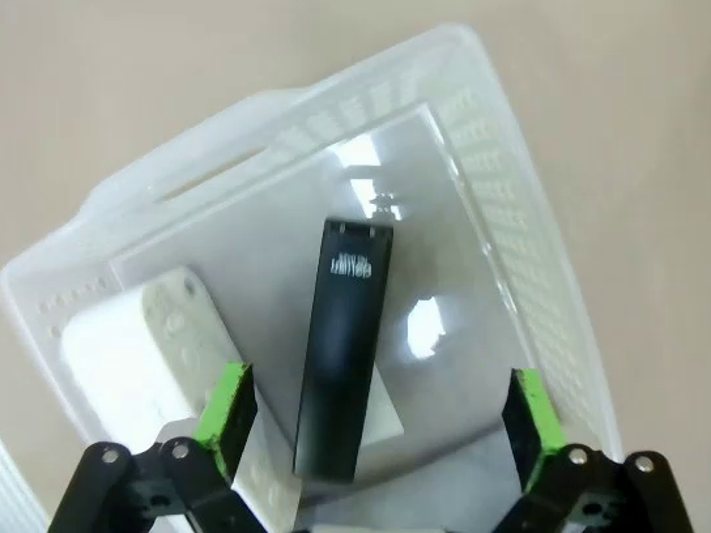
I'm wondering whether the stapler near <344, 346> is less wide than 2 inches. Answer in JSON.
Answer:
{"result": true}
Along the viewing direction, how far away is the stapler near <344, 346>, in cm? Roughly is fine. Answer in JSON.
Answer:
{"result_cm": 19}
